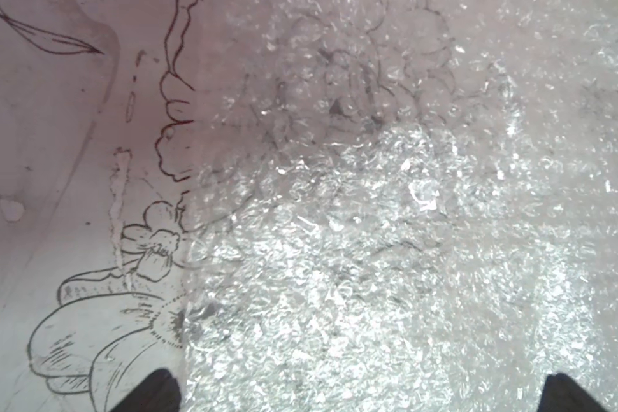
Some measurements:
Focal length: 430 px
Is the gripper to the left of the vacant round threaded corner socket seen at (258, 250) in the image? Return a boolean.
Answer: no vacant round threaded corner socket visible
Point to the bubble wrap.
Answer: (433, 210)
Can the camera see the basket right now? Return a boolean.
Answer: false
